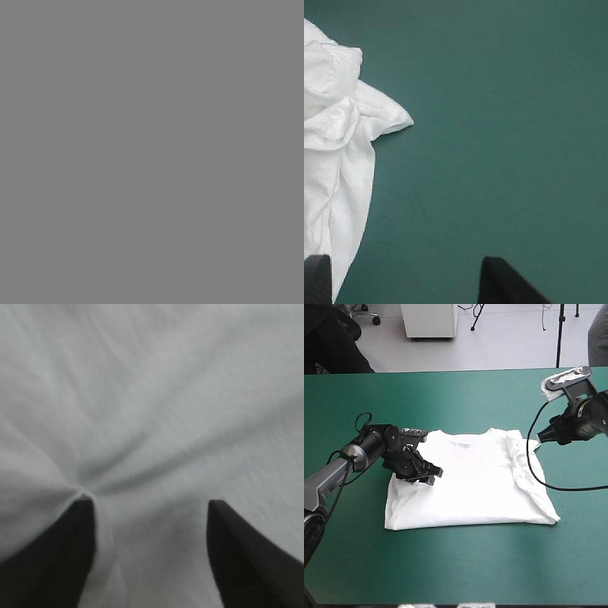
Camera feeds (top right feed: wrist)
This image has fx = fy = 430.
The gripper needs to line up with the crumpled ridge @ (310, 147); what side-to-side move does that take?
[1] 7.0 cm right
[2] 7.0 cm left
[2] 7.0 cm left

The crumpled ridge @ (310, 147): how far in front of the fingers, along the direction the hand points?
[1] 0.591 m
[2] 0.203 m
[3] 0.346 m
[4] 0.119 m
[2] 0.203 m

